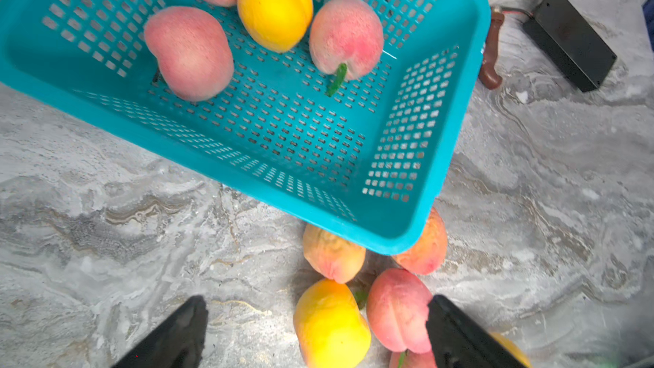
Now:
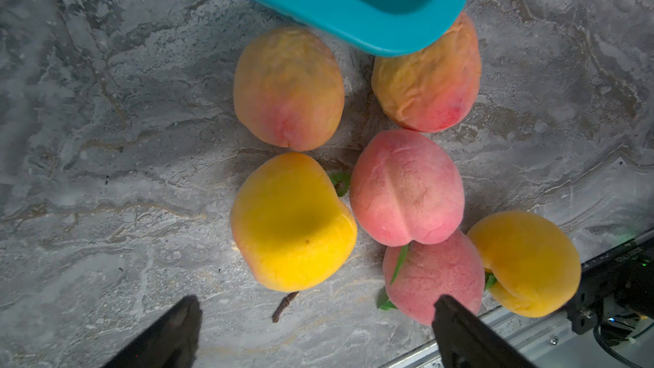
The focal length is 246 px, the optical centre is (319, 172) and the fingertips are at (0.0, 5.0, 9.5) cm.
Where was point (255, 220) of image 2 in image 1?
[311, 324]
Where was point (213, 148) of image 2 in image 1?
[283, 267]
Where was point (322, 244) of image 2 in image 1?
[350, 344]
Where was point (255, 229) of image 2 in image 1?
[311, 330]
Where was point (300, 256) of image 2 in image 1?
[336, 351]
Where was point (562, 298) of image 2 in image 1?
out of view
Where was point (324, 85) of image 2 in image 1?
[355, 249]
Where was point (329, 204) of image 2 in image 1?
[355, 318]
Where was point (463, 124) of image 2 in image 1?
[447, 260]
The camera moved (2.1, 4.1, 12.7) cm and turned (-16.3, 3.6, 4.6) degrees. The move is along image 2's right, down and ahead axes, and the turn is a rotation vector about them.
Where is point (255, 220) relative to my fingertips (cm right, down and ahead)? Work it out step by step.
Match in image 1: (311, 324)
Lens distortion: small
Corrected for the turn = (311, 324) rotated by (16.3, -3.6, -4.6) degrees = (305, 241)
Parallax in x = 305 − 255 = 50 px
Pixels from centre = 305 − 319 = -14 px
Depth = (focal length × move right − pixels from centre × move ahead) ÷ parallax = (246 × 2.1 − (-14) × 12.7) ÷ 50 = (516.6 − (-177.8)) ÷ 50 = 694.4 ÷ 50 = 13.9 cm
Right of the camera = (x − centre x) × depth ÷ focal length = (255 − 319) × 13.9 ÷ 246 = -3.6 cm
Down from the camera = (y − centre y) × depth ÷ focal length = (220 − 172) × 13.9 ÷ 246 = 2.7 cm
Offset = (right, down, depth) − fingertips = (-3.6, 2.7, 13.9) − (0.0, 5.0, 9.5) = (-3.6, -2.3, 4.4) cm
Between the fingers? no
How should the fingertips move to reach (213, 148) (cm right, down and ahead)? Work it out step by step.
Match in image 1: (283, 267)
Lens distortion: small
Corrected for the turn = (283, 267) rotated by (16.3, -3.6, -4.6) degrees = (274, 196)
Parallax in x = 274 − 213 = 61 px
Pixels from centre = 274 − 319 = -45 px
Depth = (focal length × move right − pixels from centre × move ahead) ÷ parallax = (246 × 2.1 − (-45) × 12.7) ÷ 61 = (516.6 − (-571.5)) ÷ 61 = 1088.1 ÷ 61 = 17.8 cm
Right of the camera = (x − centre x) × depth ÷ focal length = (213 − 319) × 17.8 ÷ 246 = -7.7 cm
Down from the camera = (y − centre y) × depth ÷ focal length = (148 − 172) × 17.8 ÷ 246 = -1.7 cm
Offset = (right, down, depth) − fingertips = (-7.7, -1.7, 17.8) − (0.0, 5.0, 9.5) = (-7.7, -6.7, 8.3) cm
Between the fingers? no
